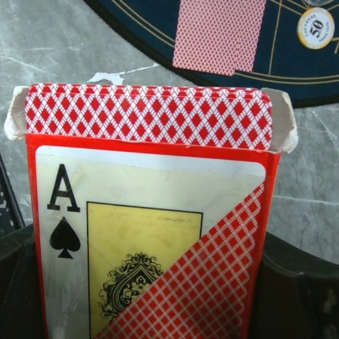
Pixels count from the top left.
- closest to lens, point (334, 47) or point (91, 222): Point (91, 222).
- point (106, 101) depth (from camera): 3.0 inches.
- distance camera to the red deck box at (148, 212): 3.2 inches.
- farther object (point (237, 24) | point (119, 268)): Point (237, 24).
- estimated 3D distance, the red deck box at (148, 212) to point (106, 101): 1.2 inches.
